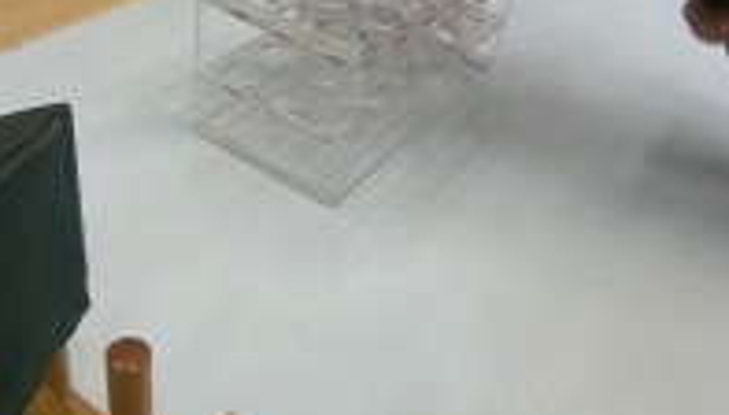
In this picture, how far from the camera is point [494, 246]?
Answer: Along the camera's viewing axis, point [494, 246] is 0.337 m out.
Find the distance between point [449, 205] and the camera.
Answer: The distance from the camera to point [449, 205] is 0.353 m.
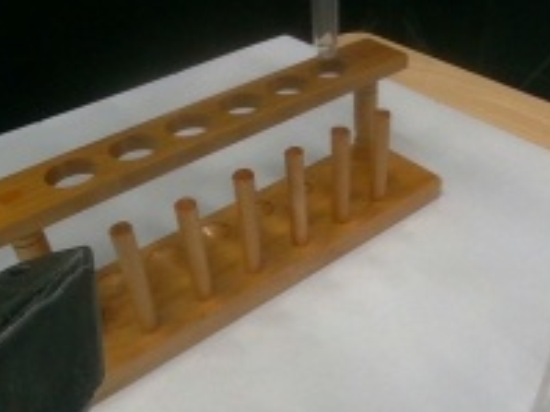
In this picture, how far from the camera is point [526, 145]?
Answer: Along the camera's viewing axis, point [526, 145] is 0.414 m out.
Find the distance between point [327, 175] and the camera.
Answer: The distance from the camera to point [327, 175] is 0.376 m.
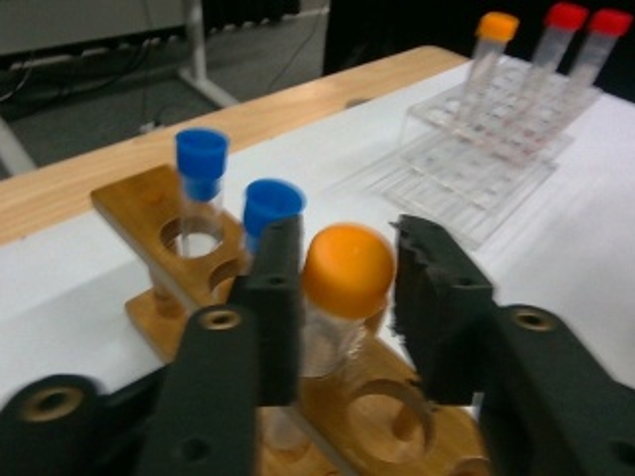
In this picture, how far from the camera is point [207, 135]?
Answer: Along the camera's viewing axis, point [207, 135] is 0.136 m out.
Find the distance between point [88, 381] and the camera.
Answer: The distance from the camera to point [88, 381] is 0.060 m.
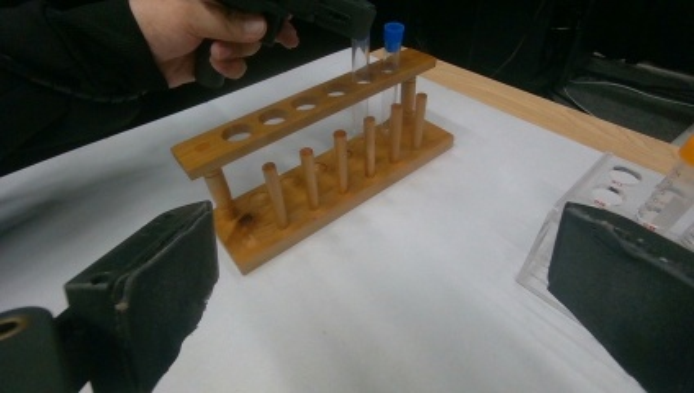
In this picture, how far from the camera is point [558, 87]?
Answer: Along the camera's viewing axis, point [558, 87] is 1.561 m out.
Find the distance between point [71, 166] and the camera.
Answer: The distance from the camera to point [71, 166] is 0.386 m.
